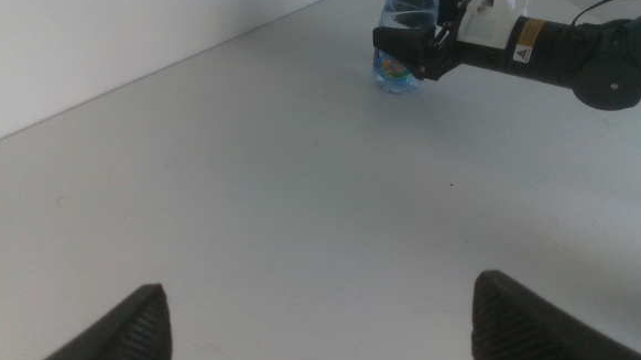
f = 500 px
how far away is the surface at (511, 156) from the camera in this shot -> 0.566 metres.
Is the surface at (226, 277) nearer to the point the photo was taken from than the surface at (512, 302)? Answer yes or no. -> No.
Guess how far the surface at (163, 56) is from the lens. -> 0.633 metres.
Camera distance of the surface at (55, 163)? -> 0.555 metres.
